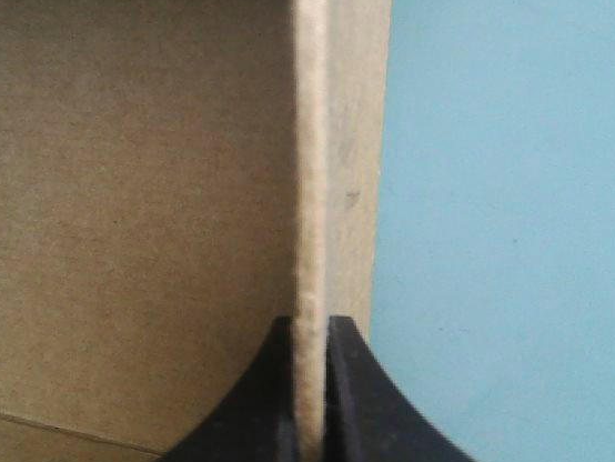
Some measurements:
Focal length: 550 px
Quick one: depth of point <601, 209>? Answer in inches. 14.3 inches.
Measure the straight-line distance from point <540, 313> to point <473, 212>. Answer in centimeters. 7.5 centimeters.
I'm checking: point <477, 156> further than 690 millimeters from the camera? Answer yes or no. No.
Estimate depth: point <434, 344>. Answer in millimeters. 348 millimeters.
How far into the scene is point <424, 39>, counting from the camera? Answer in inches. 15.1 inches.
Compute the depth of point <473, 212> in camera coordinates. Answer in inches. 14.3 inches.
